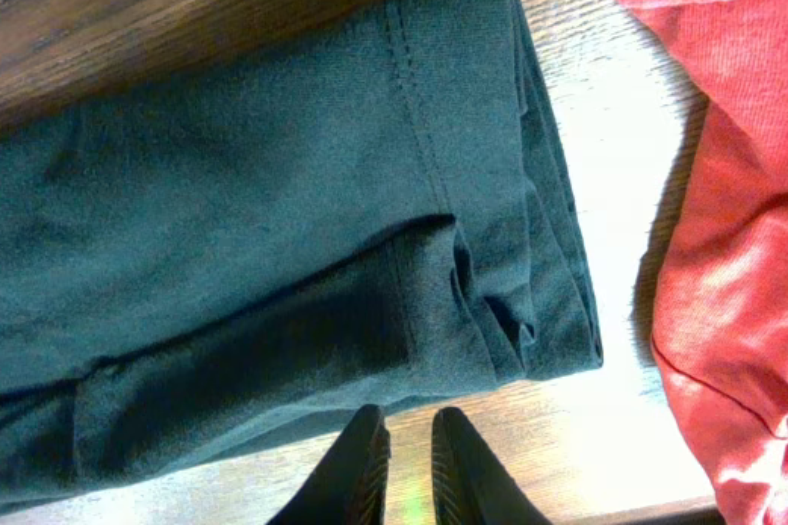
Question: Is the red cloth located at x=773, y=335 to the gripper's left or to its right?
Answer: right

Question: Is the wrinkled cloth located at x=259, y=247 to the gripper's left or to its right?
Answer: left

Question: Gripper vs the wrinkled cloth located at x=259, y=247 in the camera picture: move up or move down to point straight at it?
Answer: up

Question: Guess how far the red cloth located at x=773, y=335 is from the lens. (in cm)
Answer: 14.5 cm

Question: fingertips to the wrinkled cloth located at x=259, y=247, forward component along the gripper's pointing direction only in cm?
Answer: 6.3 cm

